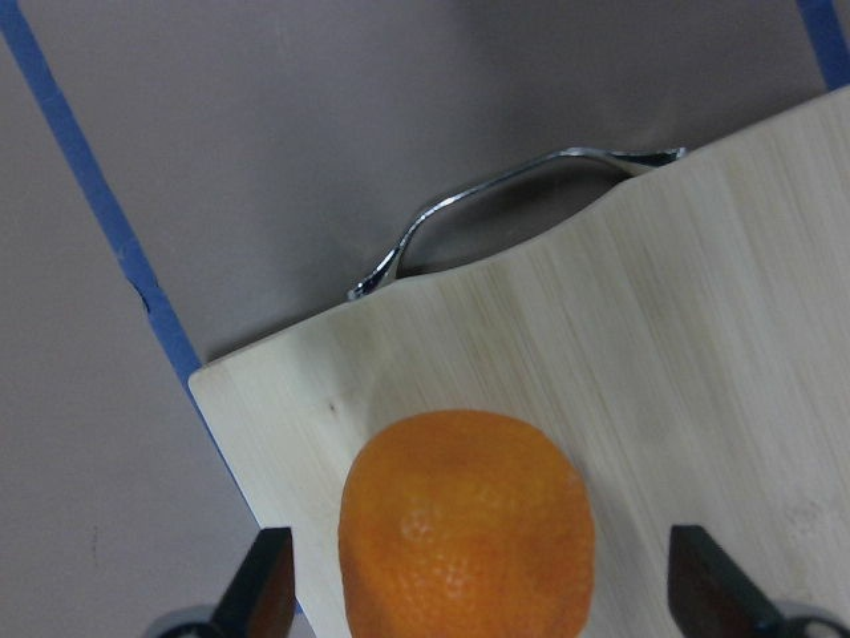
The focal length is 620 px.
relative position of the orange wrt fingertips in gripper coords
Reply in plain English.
About 0.1 inches left, 0.5 inches up and 0.6 inches back.
